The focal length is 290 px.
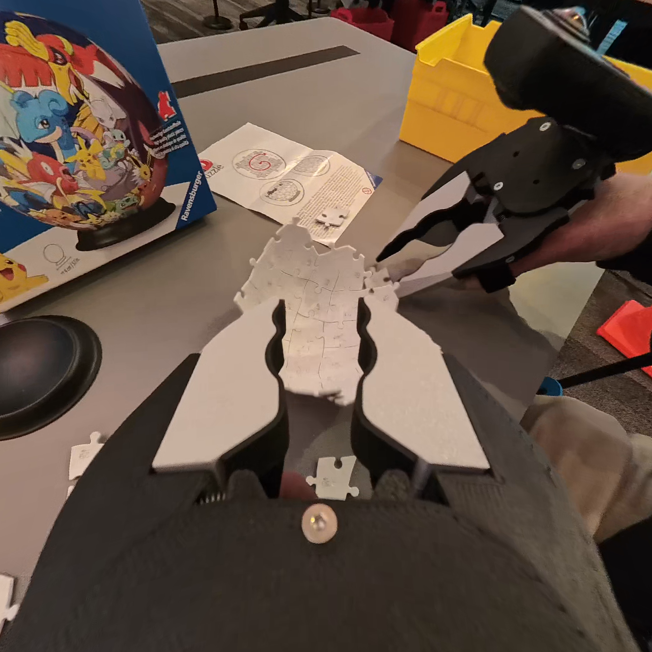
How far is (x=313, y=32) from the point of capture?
610 mm

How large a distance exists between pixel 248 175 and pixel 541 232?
0.302m

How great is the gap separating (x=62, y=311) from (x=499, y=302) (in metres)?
0.387

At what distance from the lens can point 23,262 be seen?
0.659ft

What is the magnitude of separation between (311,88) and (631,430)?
1.386 m

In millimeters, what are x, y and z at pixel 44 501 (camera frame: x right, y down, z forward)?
(-164, 102, 167)

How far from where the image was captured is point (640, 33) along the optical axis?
3.967 feet

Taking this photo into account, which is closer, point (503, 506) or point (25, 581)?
point (503, 506)

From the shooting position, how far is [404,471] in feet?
0.212

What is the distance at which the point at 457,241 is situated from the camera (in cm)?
22.3

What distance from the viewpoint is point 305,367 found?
20.6cm

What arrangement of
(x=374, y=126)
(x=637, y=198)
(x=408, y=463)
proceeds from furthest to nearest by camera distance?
(x=374, y=126), (x=637, y=198), (x=408, y=463)

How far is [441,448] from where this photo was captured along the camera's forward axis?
0.215 feet

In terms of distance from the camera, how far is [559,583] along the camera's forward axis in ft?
0.152

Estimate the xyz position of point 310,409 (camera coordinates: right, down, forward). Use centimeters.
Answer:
(-1.1, 6.1, 21.3)

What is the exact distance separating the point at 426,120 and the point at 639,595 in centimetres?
47.9

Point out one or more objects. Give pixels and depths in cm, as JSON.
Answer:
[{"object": "partly built puzzle ball", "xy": [312, 277], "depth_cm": 23.0}, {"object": "instruction sheet", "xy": [293, 180], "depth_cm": 34.1}, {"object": "grey table", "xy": [144, 314], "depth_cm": 23.5}, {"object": "black round stand", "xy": [25, 374], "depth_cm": 18.8}, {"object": "puzzle box", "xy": [89, 128], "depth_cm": 19.4}, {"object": "yellow bin", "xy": [461, 102], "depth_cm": 34.9}]

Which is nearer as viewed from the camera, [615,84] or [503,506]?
[503,506]
